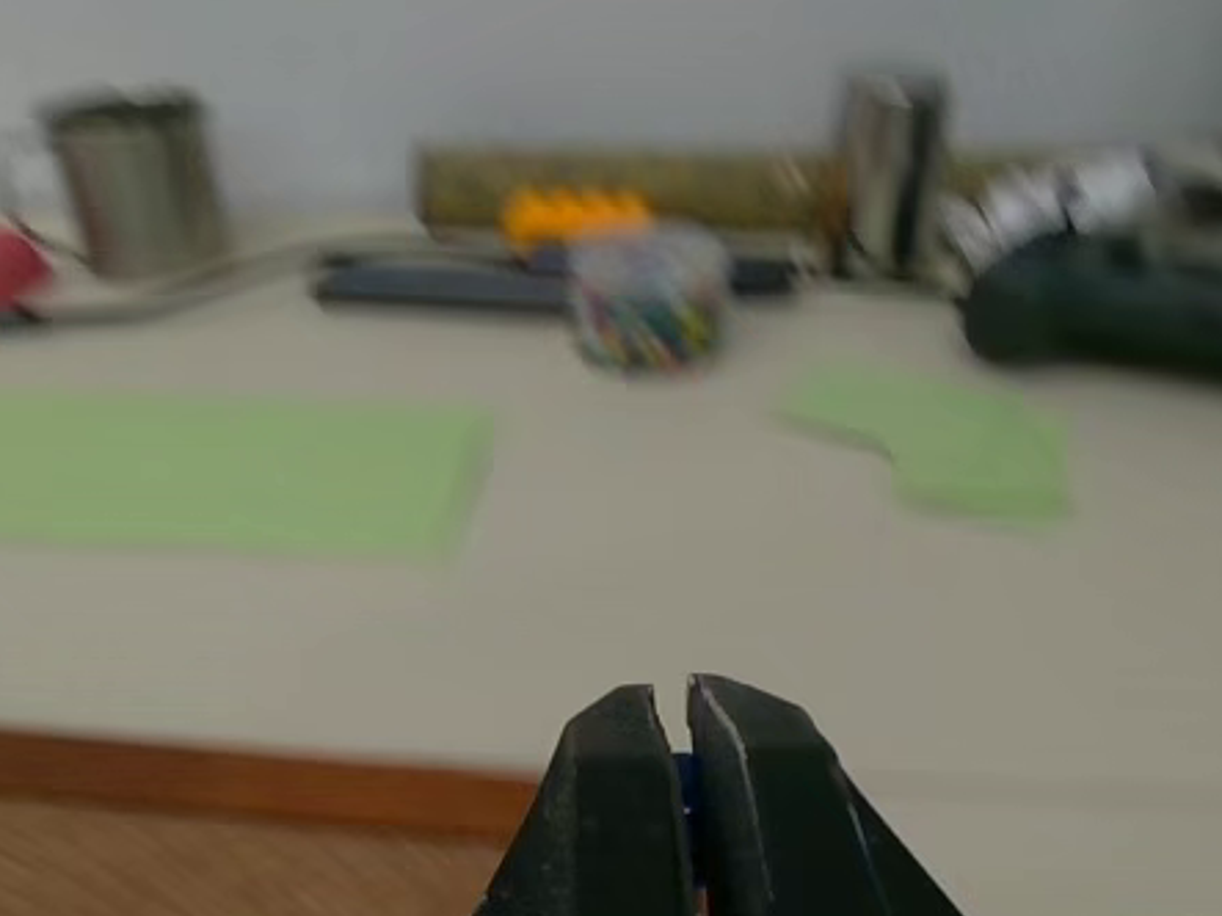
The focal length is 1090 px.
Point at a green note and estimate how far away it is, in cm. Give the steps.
Pixel: (977, 453)
Endpoints: (781, 415), (1065, 470)
Size in pixels = sqrt((1065 - 781)**2 + (470 - 415)**2) = 289 px
Actual size ~ 10.0 cm
Distance from the camera = focal length * actual size / size in pixels = 1090 * 10.0 / 289 = 37.7 cm
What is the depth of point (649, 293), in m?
0.410
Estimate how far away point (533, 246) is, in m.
0.522
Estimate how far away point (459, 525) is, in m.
0.342
